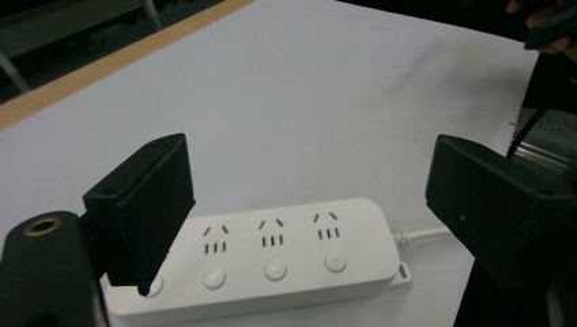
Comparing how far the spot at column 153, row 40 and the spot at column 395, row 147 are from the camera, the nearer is the spot at column 395, row 147.
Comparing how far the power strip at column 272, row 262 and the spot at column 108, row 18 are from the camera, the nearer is the power strip at column 272, row 262.
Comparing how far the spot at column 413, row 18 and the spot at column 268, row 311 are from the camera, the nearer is the spot at column 268, row 311.
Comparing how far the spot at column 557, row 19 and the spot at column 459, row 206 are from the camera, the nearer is the spot at column 459, row 206.
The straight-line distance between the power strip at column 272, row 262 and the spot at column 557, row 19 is 29.7 centimetres.
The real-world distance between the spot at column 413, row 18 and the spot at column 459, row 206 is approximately 56.1 centimetres.
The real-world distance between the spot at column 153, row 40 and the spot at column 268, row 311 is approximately 51.1 centimetres.
